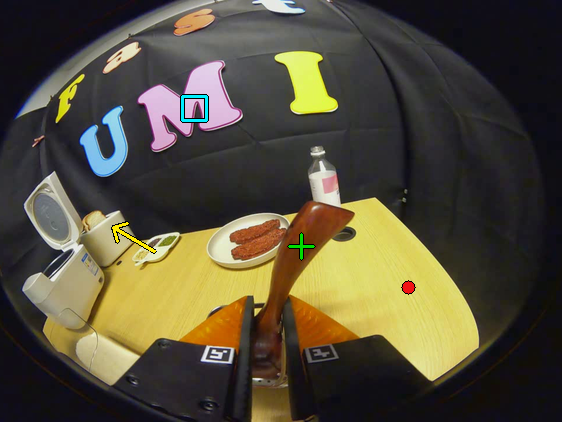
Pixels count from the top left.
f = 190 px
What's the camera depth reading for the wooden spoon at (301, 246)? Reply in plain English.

The depth is 90 mm.

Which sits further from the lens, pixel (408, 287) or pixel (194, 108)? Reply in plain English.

Pixel (194, 108) is more distant.

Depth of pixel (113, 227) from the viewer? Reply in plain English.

Somewhere near 495 mm.

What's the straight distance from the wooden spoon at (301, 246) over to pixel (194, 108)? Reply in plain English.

~630 mm

